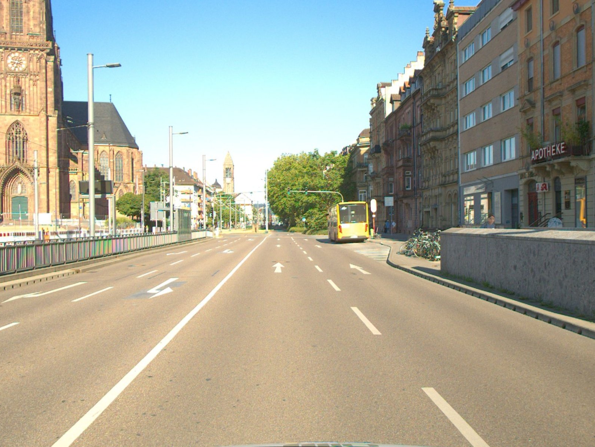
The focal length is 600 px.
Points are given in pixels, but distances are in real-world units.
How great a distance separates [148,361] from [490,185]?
4262 cm

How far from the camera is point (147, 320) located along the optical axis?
10113 millimetres

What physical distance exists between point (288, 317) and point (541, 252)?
520 cm

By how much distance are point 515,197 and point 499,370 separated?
127 ft

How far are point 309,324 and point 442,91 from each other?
5263 cm

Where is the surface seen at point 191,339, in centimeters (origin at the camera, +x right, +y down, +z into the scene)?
(-146, 152, 827)

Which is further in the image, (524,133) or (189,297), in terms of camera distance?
(524,133)

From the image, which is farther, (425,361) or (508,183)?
(508,183)

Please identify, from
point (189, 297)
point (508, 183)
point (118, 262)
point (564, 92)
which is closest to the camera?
point (189, 297)

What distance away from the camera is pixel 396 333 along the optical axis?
8.94m

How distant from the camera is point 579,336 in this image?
8.74m

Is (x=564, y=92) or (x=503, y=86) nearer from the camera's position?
(x=564, y=92)

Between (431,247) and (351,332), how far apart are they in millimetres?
17511

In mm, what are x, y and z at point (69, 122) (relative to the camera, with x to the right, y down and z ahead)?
(-9463, -3991, 24955)

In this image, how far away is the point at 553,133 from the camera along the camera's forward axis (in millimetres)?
35514

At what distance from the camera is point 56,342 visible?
845cm

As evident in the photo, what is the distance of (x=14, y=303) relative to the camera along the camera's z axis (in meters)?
13.5

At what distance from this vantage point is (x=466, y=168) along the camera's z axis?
173ft

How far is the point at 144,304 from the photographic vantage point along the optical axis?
40.8 ft

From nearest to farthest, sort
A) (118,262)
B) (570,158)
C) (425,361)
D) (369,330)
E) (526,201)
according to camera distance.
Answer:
(425,361), (369,330), (118,262), (570,158), (526,201)

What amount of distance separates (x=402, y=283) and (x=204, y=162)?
5239cm

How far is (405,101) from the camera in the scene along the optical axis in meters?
73.0

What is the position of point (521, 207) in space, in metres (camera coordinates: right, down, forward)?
(14.82, -0.99, 39.61)
